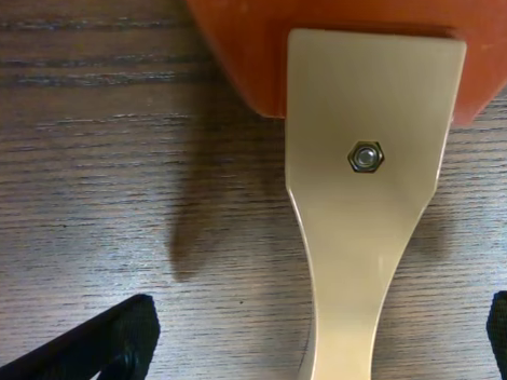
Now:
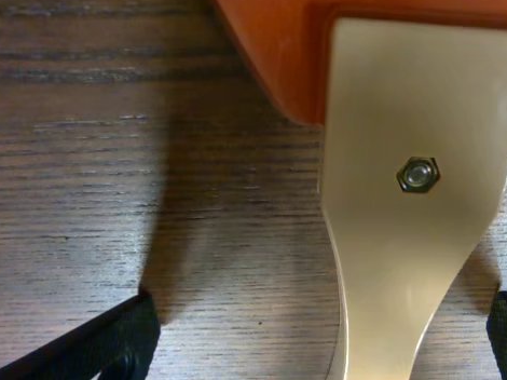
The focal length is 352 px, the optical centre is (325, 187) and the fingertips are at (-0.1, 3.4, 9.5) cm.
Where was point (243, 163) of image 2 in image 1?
[221, 154]
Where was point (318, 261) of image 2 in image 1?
[291, 242]
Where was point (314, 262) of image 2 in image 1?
[287, 243]
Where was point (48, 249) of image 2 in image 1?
[47, 237]
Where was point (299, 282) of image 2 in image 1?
[275, 262]
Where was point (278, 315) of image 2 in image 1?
[258, 294]
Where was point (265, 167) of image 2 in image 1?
[241, 158]
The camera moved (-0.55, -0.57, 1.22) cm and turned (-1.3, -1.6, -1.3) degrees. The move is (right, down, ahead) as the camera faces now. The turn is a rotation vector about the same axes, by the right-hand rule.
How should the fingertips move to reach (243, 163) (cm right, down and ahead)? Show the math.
Same point in image 1: (221, 154)
Lens distortion: small
With the camera's turn undone = (221, 154) rotated by (1.3, 1.6, 1.3) degrees = (232, 144)
Shift in y = 144 - 163 = -19 px
Pixels from centre = 144 - 187 = -43 px
Depth = (focal length * move down - pixels from centre * move ahead) / shift = (352 * (-0.57) - (-43) * 1.22) / (-19) = (-200.64 - (-52.46)) / (-19) = -148.18 / (-19) = 7.8 cm
Right of the camera = (x - centre x) * depth / focal length = (243 - 325) * 7.8 / 352 = -1.8 cm
Down from the camera = (y - centre y) * depth / focal length = (163 - 187) * 7.8 / 352 = -0.5 cm
From the fingertips = (right, down, depth) - fingertips = (-1.8, -0.5, 7.8) - (-0.1, 3.4, 9.5) = (-1.7, -3.9, -1.7) cm
Between the fingers? no
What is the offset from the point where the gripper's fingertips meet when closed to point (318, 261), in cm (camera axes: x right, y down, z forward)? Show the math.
Same point in image 1: (291, 242)
Lens distortion: small
With the camera's turn undone = (291, 242) rotated by (1.3, 1.6, 1.3) degrees = (300, 233)
Shift in y = 233 - 261 = -28 px
Pixels from centre = 233 - 187 = 46 px
Depth = (focal length * move down - pixels from centre * move ahead) / shift = (352 * (-0.57) - 46 * 1.22) / (-28) = (-200.64 - 56.12) / (-28) = -256.76 / (-28) = 9.2 cm
Right of the camera = (x - centre x) * depth / focal length = (318 - 325) * 9.2 / 352 = -0.2 cm
Down from the camera = (y - centre y) * depth / focal length = (261 - 187) * 9.2 / 352 = 1.9 cm
From the fingertips = (right, down, depth) - fingertips = (-0.2, 1.9, 9.2) - (-0.1, 3.4, 9.5) = (-0.1, -1.5, -0.3) cm
Between the fingers? maybe
